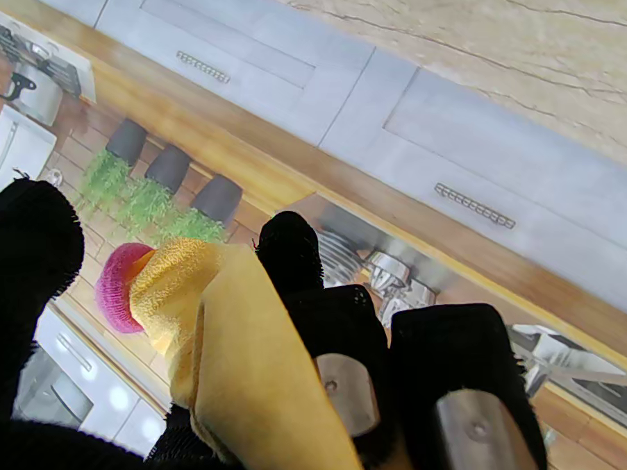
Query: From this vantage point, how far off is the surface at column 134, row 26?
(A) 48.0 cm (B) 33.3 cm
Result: (A) 48.0 cm
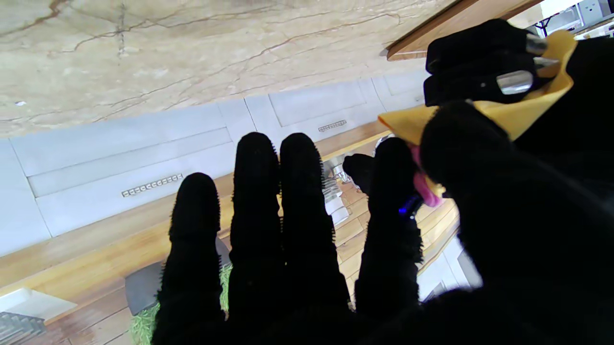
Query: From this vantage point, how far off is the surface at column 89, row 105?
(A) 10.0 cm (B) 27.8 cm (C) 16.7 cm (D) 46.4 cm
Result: (B) 27.8 cm
